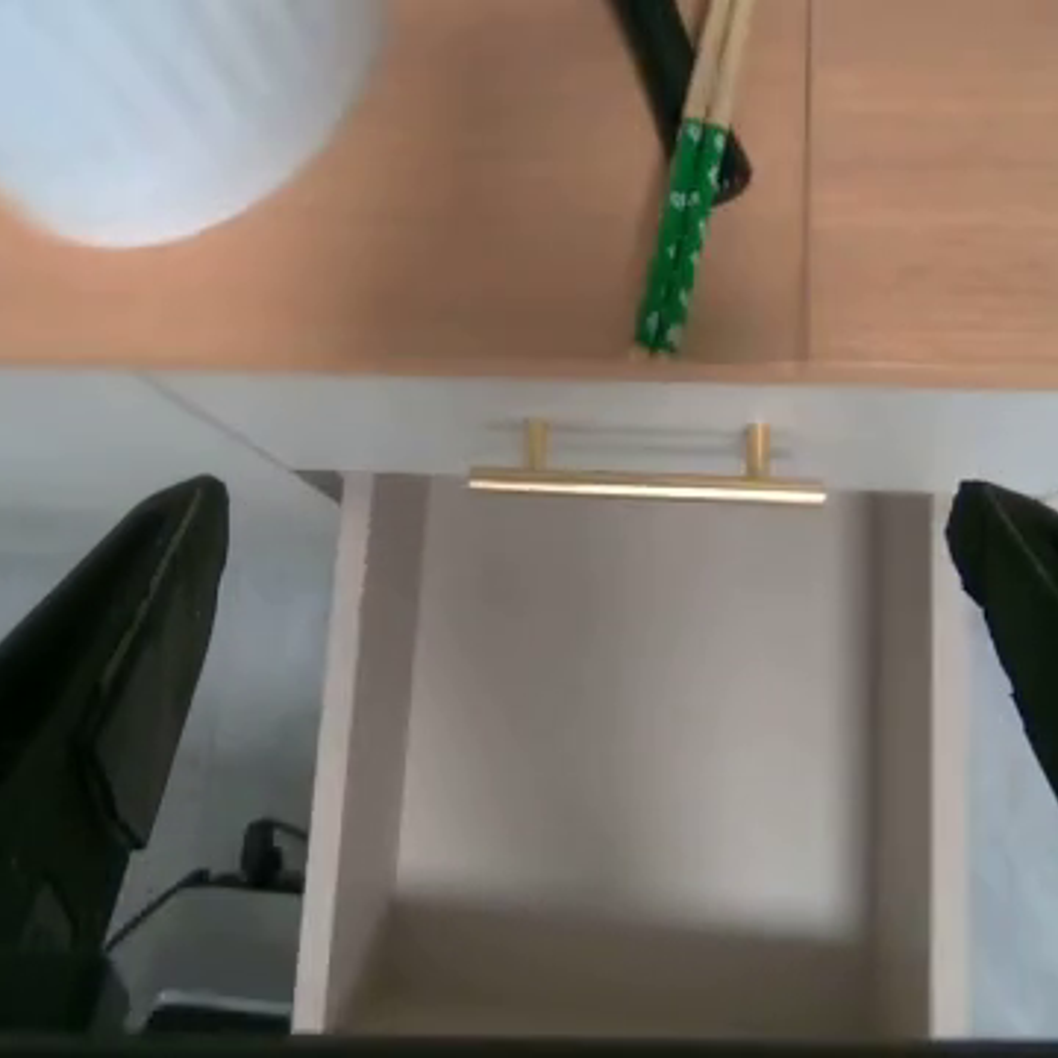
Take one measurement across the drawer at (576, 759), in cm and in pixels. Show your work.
Real span ≈ 35.2 cm
Opposite edges: (318, 754), (964, 767)
Span in pixels = √((964 - 318)² + (767 - 754)²) = 646 px
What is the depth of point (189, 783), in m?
1.11
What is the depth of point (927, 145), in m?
0.29
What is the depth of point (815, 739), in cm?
64.5
